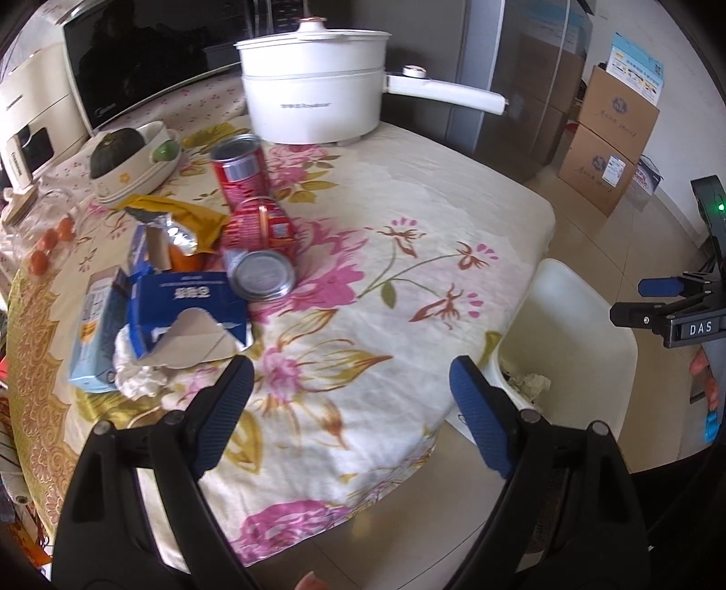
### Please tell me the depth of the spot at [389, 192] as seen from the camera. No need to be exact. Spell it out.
Twelve inches

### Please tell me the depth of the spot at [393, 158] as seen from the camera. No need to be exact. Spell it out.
Fourteen inches

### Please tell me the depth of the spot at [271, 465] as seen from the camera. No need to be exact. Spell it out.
Six inches

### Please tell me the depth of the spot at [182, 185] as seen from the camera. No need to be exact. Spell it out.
Thirteen inches

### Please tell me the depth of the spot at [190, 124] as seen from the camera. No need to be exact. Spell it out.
Sixteen inches

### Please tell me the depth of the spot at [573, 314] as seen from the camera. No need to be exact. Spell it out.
Thirteen inches

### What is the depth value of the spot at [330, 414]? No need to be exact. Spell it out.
Seven inches

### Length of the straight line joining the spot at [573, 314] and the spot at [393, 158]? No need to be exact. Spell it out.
Fourteen inches

